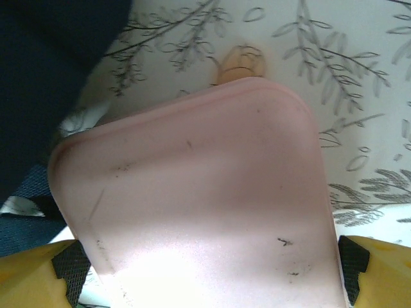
claw tip to the pink case at (x=193, y=193) distance - 1 in
